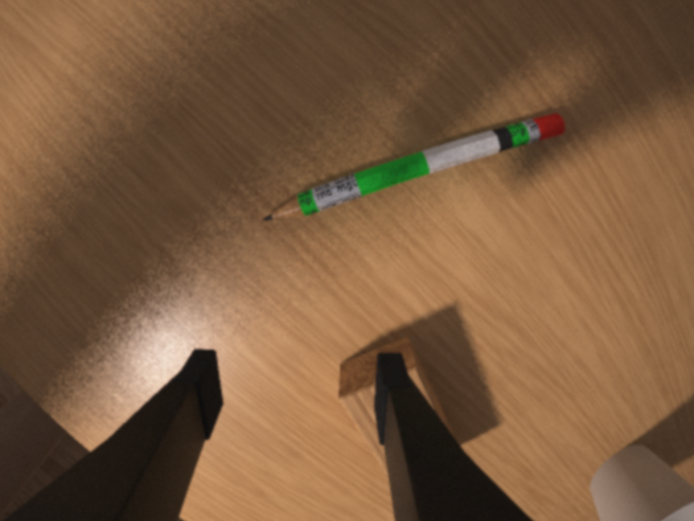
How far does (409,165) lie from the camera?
17.0 centimetres

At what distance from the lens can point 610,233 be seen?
186 mm

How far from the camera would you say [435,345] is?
0.204 meters

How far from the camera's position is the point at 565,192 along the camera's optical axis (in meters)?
0.181

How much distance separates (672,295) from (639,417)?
3.69 inches

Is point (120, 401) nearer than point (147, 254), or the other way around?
point (147, 254)

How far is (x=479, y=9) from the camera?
158 millimetres

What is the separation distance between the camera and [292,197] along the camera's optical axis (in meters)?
0.184

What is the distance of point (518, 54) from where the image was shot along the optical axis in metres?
0.163

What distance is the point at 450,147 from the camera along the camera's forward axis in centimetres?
16.8

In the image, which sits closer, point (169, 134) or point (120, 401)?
point (169, 134)

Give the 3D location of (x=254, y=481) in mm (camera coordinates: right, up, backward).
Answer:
(-62, -145, -235)

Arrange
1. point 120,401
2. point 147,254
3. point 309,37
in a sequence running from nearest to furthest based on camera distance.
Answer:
point 309,37 < point 147,254 < point 120,401

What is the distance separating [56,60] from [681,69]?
345 millimetres

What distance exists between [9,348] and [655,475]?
45.3cm

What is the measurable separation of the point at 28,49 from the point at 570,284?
12.98 inches

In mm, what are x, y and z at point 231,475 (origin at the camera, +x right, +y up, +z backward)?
(-76, -140, -234)
